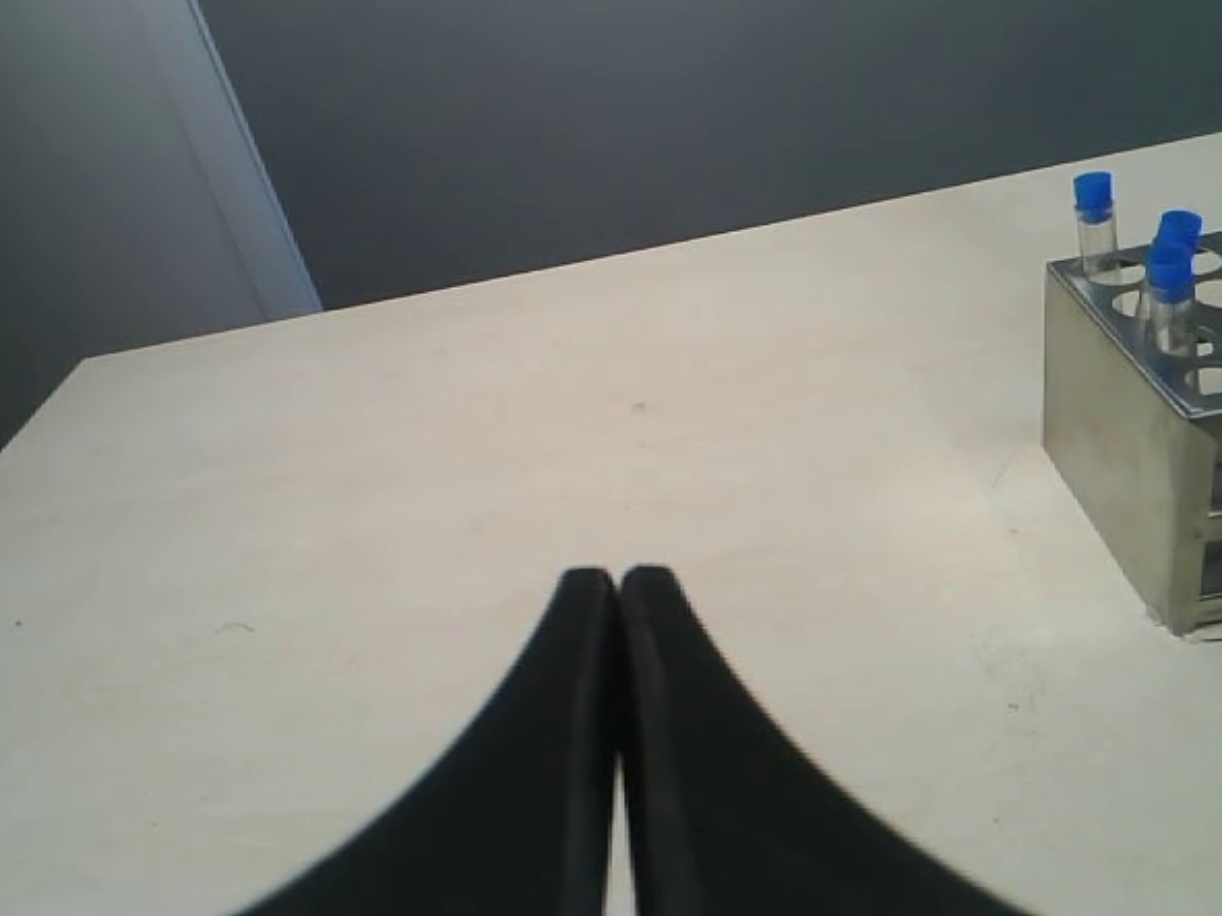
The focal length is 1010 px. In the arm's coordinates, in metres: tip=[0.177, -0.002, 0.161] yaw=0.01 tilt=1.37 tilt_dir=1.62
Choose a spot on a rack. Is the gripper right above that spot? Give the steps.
Rack: pixel (1115, 443)
Spot straight below the gripper: below the image
Error right in the image ≈ 0.155 m
Error up in the image ≈ 0.211 m
Image right, in the arm's axes = (cos(yaw), sin(yaw)) = (cos(0.01), sin(0.01)) = (1.000, 0.010)
Image up, in the arm's axes = (-sin(yaw), cos(yaw)) = (-0.010, 1.000)
Move = error right × image right + error up × image up = 0.155 × (1.000, 0.010) + 0.211 × (-0.010, 1.000) = (0.153, 0.213) m
Target = tip + move = (0.177, -0.002) + (0.153, 0.213) = (0.330, 0.211) m
Length of the move = √(0.153² + 0.213²) = 0.262 m
Lined up (within 0.02 m)? 0.262 ≥ 0.02, so no
